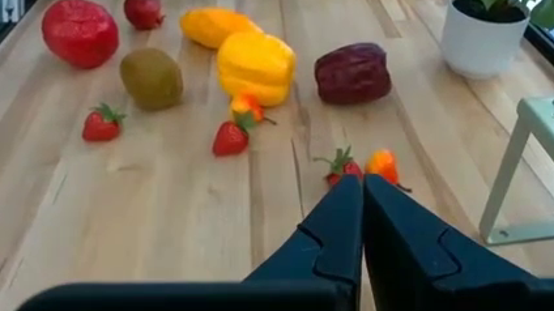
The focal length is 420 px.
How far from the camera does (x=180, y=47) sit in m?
0.571

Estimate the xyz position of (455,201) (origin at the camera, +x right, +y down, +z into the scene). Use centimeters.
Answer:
(15.9, 4.2, 36.9)

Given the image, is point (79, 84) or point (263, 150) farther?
point (79, 84)

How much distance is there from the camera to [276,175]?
402mm

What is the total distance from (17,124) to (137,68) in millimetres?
135

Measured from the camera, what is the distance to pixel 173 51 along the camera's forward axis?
1.849 ft

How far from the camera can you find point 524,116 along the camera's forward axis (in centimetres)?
25.6

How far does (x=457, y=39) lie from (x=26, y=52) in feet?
1.762

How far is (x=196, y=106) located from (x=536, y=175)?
0.357 metres

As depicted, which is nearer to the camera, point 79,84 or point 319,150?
point 319,150

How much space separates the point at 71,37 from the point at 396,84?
0.377 metres

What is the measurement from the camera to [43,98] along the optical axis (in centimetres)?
50.1

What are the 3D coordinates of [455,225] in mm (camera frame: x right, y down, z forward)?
(152, 60, 352)

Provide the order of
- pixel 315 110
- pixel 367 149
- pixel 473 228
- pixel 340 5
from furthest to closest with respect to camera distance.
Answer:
1. pixel 340 5
2. pixel 315 110
3. pixel 367 149
4. pixel 473 228

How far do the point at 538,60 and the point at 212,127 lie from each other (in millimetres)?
436

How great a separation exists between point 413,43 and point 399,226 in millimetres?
543

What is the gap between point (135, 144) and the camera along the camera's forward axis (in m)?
0.440

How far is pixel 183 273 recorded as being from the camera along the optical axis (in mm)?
336

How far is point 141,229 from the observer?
36.7cm

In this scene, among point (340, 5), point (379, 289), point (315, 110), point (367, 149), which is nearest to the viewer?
point (379, 289)

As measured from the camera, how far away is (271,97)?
1.489 ft

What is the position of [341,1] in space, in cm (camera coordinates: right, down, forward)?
(10.4, -24.6, 66.2)

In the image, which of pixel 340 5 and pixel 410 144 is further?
pixel 340 5
